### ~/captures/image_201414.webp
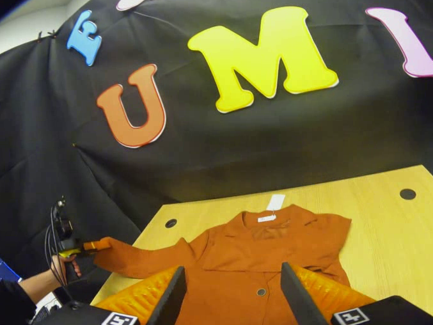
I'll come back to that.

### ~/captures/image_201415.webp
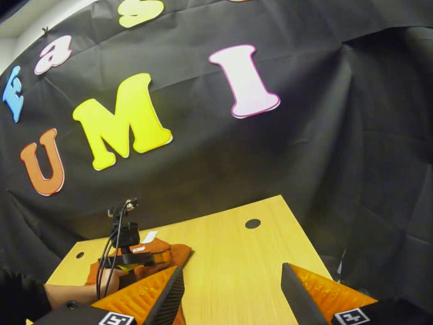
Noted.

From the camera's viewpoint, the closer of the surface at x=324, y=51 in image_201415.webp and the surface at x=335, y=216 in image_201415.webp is the surface at x=324, y=51 in image_201415.webp.
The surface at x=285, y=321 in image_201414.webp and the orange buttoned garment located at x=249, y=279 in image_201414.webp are 0.151 m apart.
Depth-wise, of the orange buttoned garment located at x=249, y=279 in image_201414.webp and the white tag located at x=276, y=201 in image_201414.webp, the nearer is the orange buttoned garment.
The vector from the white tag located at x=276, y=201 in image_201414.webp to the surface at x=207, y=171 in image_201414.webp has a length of 0.271 m.
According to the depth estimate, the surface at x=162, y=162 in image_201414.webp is 0.758 m from the camera.
